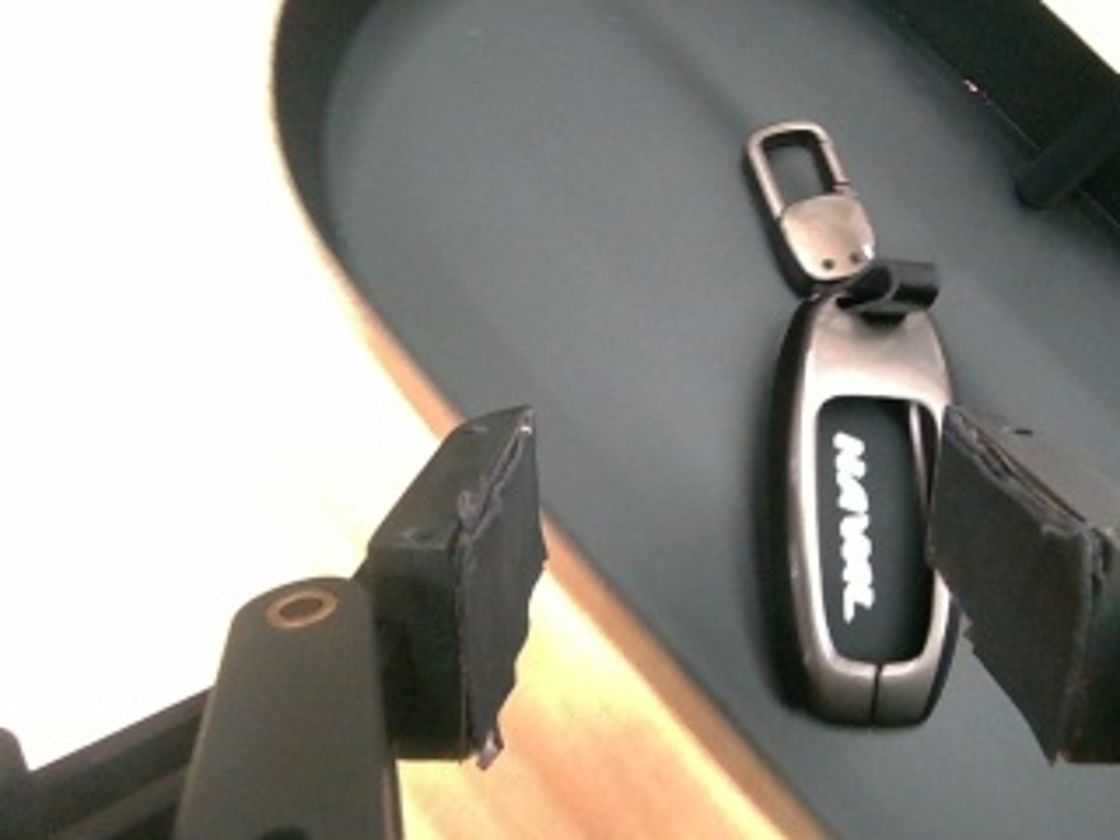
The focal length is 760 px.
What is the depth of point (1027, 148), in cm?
18.8
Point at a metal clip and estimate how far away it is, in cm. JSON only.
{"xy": [824, 218], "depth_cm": 17.4}
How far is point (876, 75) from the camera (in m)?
0.190
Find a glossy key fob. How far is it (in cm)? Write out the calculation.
Position in the image: (866, 383)
Edges: (857, 312), (870, 721)
Span in the image = sqrt((870 - 857)^2 + (721 - 312)^2) = 409 px
True span: about 8.2 cm
Distance from the camera = focal length * true span / span in the image = 760 * 8.2 / 409 = 15.2 cm
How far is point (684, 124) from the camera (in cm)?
18.3
